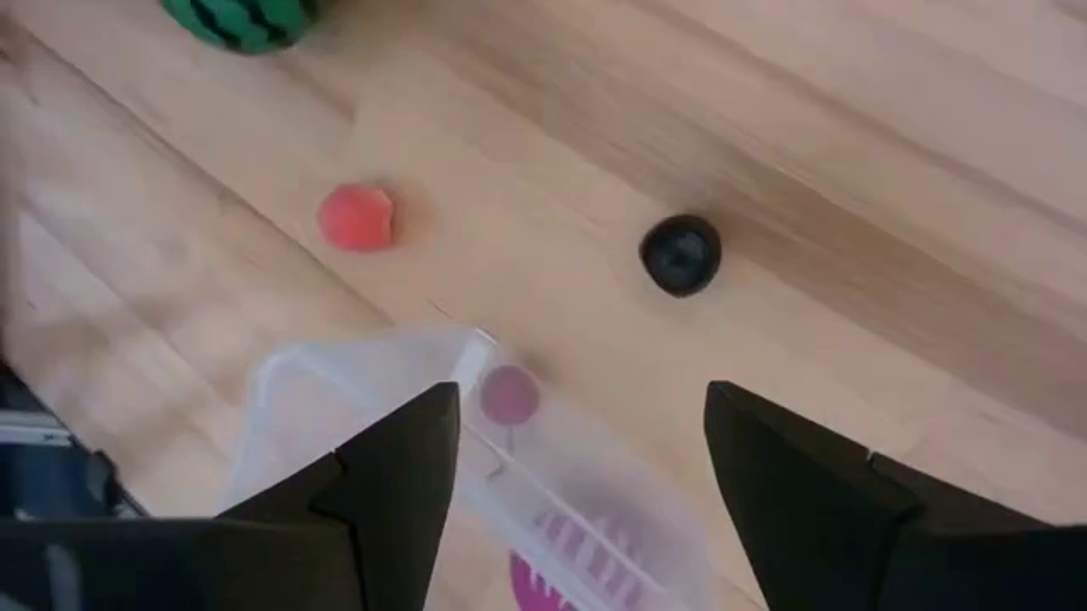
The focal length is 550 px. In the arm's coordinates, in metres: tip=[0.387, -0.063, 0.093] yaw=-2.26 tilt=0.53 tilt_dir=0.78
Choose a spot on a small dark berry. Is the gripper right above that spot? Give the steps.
Small dark berry: at (680, 255)
Where the gripper would land: (716, 290)
Error right in the image: about -0.009 m
Error up in the image: about 0.014 m
Image right, in the arm's axes = (cos(yaw), sin(yaw)) = (cos(-2.26), sin(-2.26)) = (-0.636, -0.772)
Image up, in the arm's axes = (-sin(yaw), cos(yaw)) = (0.772, -0.636)
Move = error right * image right + error up * image up = -0.009 * (-0.636, -0.772) + 0.014 * (0.772, -0.636) = (0.017, -0.002) m
New position = tip + move = (0.387, -0.063) + (0.017, -0.002) = (0.404, -0.065) m
Length of the move = sqrt(0.017^2 + (-0.002)^2) = 0.017 m
Lined up (within 0.02 m)? 0.017 < 0.02, so yes
